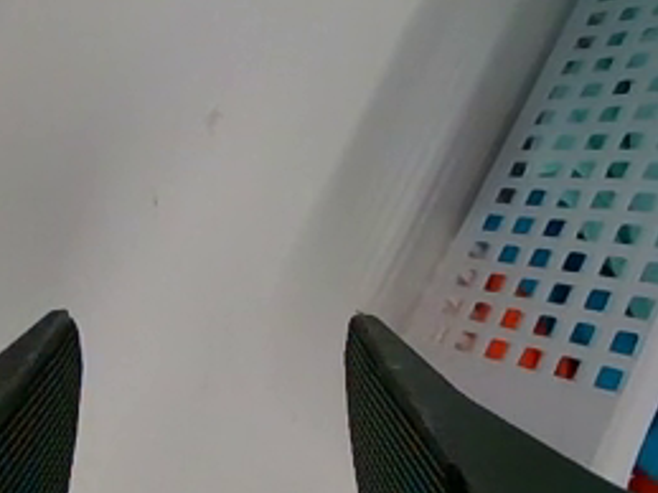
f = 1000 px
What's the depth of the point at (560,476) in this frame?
9 centimetres
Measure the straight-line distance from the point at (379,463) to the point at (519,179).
23 centimetres
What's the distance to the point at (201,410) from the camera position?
29 centimetres
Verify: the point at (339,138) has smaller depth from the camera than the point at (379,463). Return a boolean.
false
